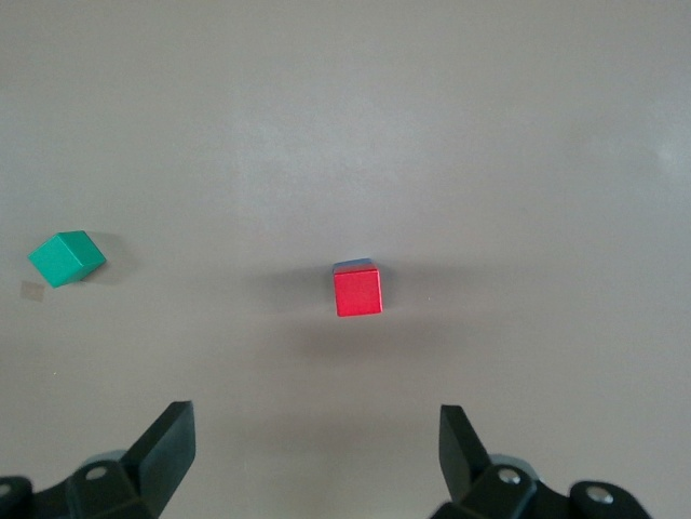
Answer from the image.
pointing at the red block at <356, 278>: required horizontal and vertical move
I need it in inches.

0.9 inches to the right, then 0.3 inches up

tcp to the red block at <356, 278> along the approach axis, how far
I need it in inches.

11.5 inches

